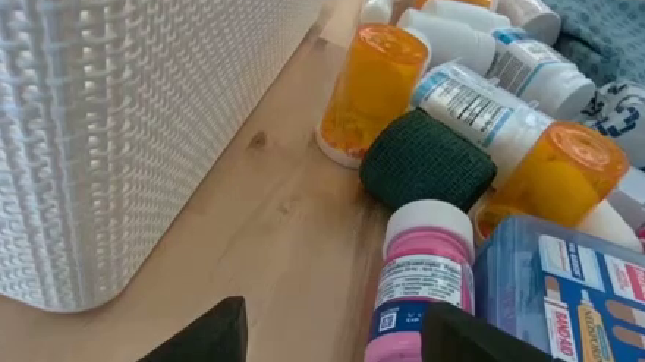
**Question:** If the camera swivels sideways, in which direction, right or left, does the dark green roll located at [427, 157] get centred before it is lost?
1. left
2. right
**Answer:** 2

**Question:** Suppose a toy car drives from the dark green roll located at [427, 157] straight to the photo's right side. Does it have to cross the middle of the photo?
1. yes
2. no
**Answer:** 2

